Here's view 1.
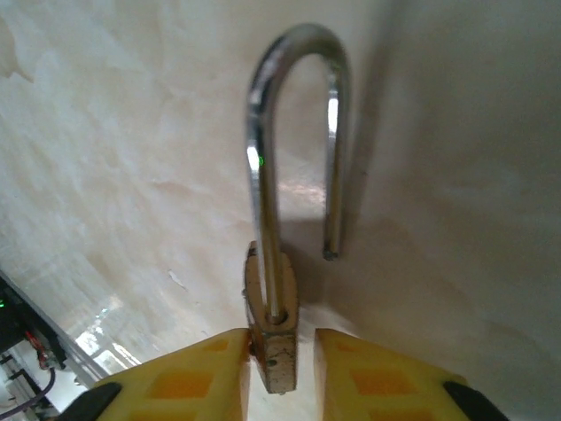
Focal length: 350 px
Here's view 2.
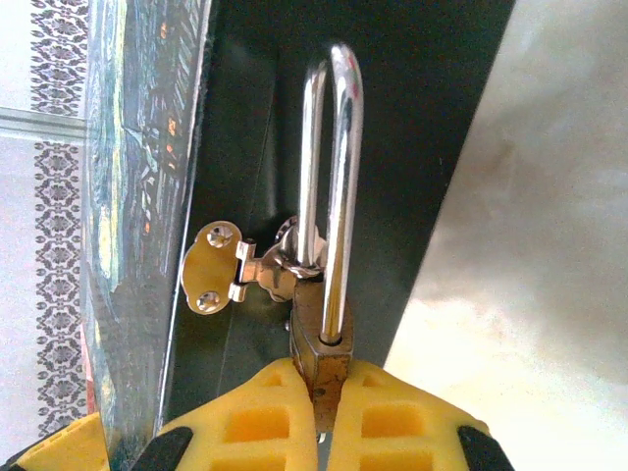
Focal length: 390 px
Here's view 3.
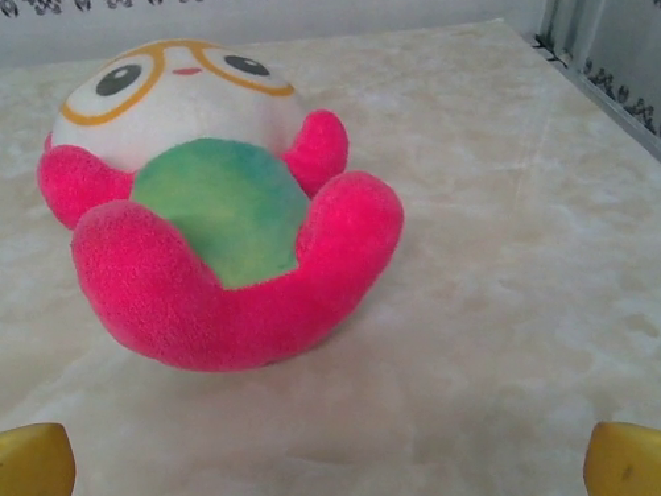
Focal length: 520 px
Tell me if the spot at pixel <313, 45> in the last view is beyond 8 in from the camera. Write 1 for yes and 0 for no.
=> 1
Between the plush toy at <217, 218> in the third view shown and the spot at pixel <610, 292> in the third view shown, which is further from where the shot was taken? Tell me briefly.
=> Farther: the spot at pixel <610, 292> in the third view shown
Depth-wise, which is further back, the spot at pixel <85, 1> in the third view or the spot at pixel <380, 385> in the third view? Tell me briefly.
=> Probably the spot at pixel <85, 1> in the third view.
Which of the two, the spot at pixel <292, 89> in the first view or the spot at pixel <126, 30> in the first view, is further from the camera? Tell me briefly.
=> The spot at pixel <126, 30> in the first view is further away.
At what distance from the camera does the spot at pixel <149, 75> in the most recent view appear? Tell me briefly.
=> It's about 9.1 in away.
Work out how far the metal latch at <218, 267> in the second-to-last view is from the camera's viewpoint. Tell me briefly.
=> Somewhere near 3.4 in.
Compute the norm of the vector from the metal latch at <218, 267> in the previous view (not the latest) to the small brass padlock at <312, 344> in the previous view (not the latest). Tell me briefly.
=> Estimated: 1.1 in.
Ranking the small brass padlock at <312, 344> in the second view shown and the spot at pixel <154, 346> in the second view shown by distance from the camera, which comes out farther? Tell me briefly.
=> The spot at pixel <154, 346> in the second view shown sits farther back.
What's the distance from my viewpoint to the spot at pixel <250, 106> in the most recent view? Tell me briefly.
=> I'd estimate 9.0 in.
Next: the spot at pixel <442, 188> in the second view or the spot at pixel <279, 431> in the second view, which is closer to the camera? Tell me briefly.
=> That would be the spot at pixel <279, 431> in the second view.
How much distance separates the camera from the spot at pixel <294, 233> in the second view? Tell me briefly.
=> About 3.6 in from the camera.
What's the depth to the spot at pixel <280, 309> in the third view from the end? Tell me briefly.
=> Estimated at 3.0 in.
